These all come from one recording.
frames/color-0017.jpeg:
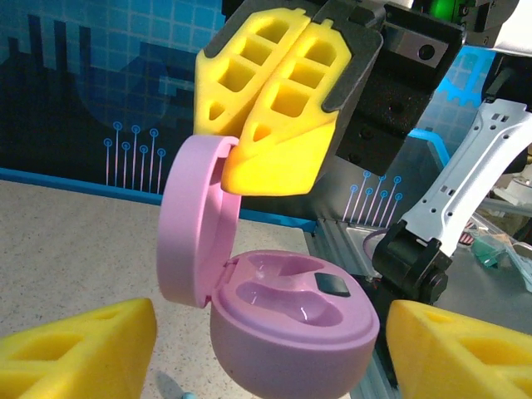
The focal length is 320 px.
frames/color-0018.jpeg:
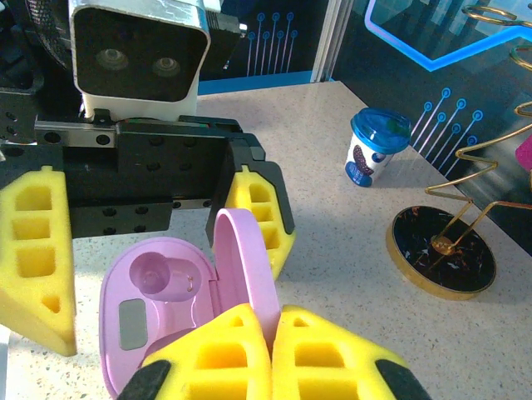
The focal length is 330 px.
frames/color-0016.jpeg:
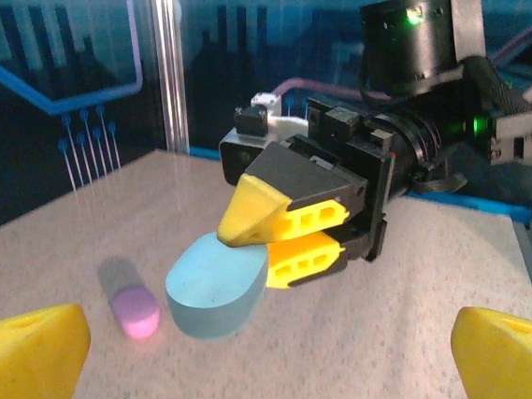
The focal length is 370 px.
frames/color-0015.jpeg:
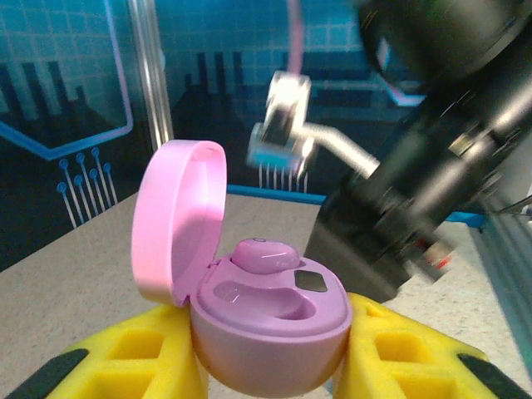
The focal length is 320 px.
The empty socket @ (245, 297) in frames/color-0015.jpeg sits 0.070m from the camera.
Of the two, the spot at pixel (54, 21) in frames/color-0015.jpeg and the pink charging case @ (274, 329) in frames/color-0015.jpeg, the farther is the spot at pixel (54, 21) in frames/color-0015.jpeg.
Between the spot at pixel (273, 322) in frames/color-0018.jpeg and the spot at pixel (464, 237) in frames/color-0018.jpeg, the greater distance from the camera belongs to the spot at pixel (464, 237) in frames/color-0018.jpeg.
